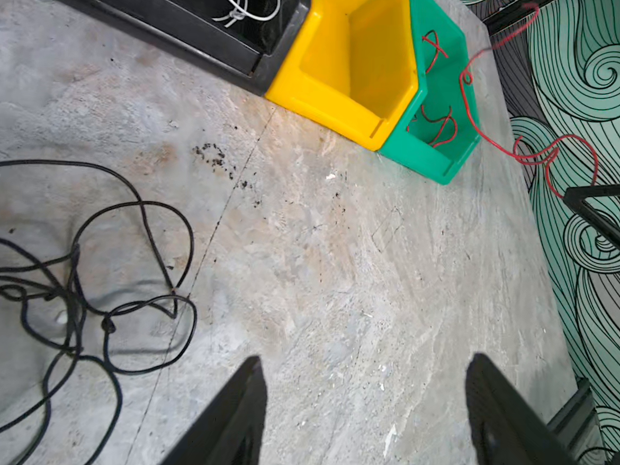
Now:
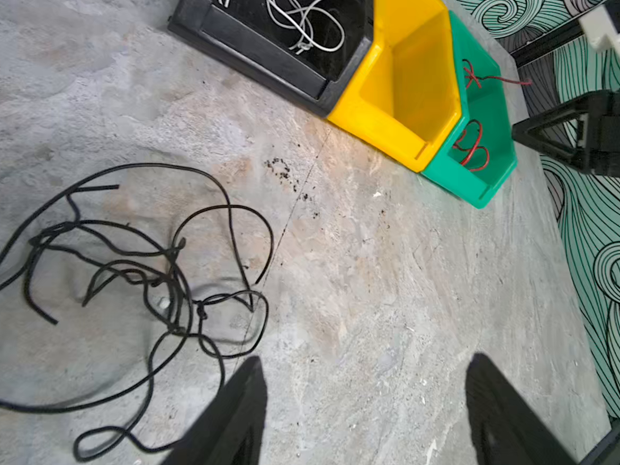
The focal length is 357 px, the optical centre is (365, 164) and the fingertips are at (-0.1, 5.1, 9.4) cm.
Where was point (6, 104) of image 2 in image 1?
out of view
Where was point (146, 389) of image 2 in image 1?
[41, 417]
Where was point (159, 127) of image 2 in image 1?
[52, 114]
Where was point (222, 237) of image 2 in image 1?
[138, 236]
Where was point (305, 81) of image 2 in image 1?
[233, 55]
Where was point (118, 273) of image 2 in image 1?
out of view
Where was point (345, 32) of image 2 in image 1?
out of view
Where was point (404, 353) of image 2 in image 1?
[360, 341]
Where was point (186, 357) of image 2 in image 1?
[94, 375]
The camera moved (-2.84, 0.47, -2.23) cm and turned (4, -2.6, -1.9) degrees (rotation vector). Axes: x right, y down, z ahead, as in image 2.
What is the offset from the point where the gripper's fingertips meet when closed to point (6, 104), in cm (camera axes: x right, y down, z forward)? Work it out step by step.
In image 1: out of view, so can't triangulate
Depth by eye ≈ 16.8 cm
Right of the camera = (x - centre x) × depth / focal length = (6 - 365) × 16.8 / 357 = -16.9 cm
Down from the camera = (y - centre y) × depth / focal length = (104 - 164) × 16.8 / 357 = -2.8 cm
Offset = (right, down, depth) - fingertips = (-16.9, -2.8, 16.8) - (-0.1, 5.1, 9.4) = (-16.8, -7.9, 7.4) cm
Would the fingertips close on that exact spot? no
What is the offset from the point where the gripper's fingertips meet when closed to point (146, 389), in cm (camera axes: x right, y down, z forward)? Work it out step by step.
In image 1: (41, 417)
Lens distortion: small
Corrected for the turn = (41, 417) rotated by (-4, 2.6, 1.9) degrees = (45, 434)
Shift in x = 45 - 146 = -101 px
Pixels from centre = 45 - 365 = -320 px
Depth = (focal length × move right - pixels from centre × move ahead) / shift = (357 × (-2.84) - (-320) × (-2.23)) / (-101) = (-1013.88 - 713.6) / (-101) = -1727.48 / (-101) = 17.1 cm
Right of the camera ≈ -10.5 cm
Down from the camera ≈ 10.1 cm
Offset = (right, down, depth) - fingertips = (-10.5, 10.1, 17.1) - (-0.1, 5.1, 9.4) = (-10.4, 5.0, 7.7) cm
Would the fingertips close on that exact spot? no
